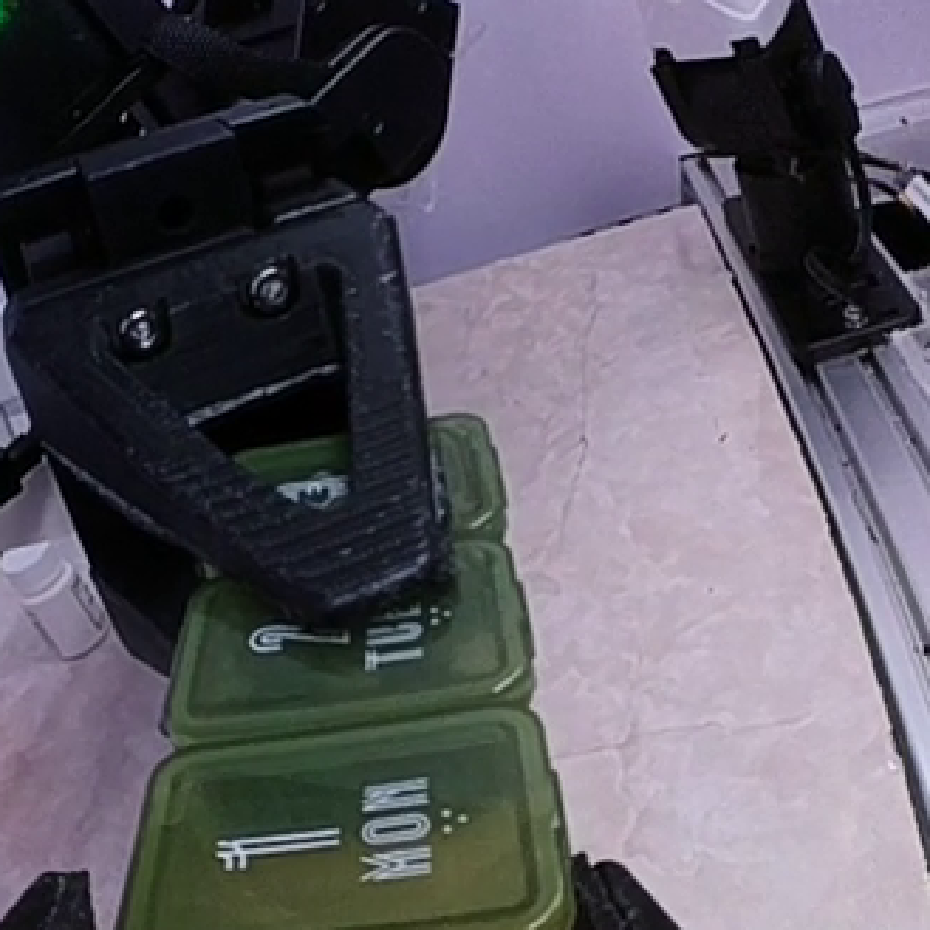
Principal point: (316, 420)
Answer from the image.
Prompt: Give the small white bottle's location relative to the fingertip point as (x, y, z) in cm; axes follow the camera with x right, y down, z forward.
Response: [-12.8, 4.5, 39.3]

